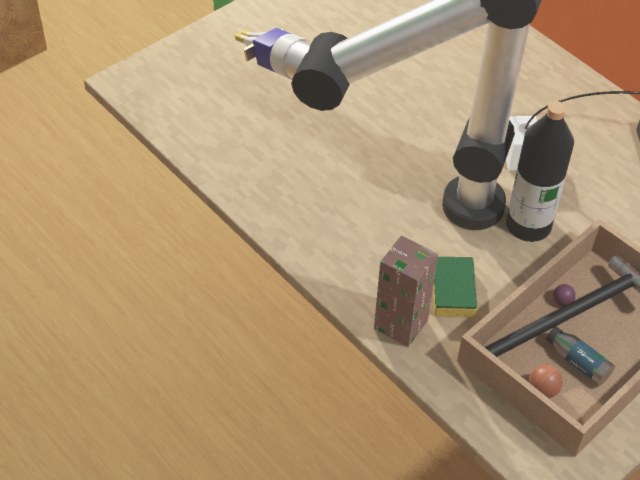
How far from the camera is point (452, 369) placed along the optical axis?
2099mm

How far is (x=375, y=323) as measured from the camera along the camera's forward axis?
2.13 meters

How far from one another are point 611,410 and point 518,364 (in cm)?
18.8

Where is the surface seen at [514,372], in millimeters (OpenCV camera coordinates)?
(322, 220, 2009)

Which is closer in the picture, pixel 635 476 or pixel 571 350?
pixel 571 350

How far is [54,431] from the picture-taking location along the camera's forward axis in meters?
3.08

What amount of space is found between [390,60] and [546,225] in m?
0.49

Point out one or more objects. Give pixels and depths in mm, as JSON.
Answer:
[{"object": "ball", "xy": [564, 294], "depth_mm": 2157}, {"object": "sponge", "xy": [455, 287], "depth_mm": 2171}]

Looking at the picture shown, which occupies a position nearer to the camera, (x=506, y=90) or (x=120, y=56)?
(x=506, y=90)

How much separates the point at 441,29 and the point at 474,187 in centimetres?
39.8

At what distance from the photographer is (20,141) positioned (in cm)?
370.7

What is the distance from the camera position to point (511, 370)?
201.1 cm

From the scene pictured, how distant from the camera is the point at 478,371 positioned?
207.5 cm

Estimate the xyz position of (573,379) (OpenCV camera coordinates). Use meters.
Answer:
(0.437, 0.240, 2.088)

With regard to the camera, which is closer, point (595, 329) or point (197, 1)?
point (595, 329)

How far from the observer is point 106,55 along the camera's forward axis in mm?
3957

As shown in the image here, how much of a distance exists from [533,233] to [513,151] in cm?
18.3

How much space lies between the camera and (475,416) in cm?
204.1
